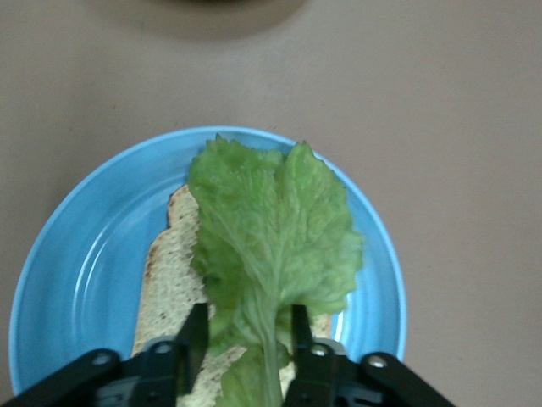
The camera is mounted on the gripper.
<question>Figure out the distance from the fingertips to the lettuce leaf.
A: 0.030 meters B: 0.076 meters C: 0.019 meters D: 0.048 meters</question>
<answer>D</answer>
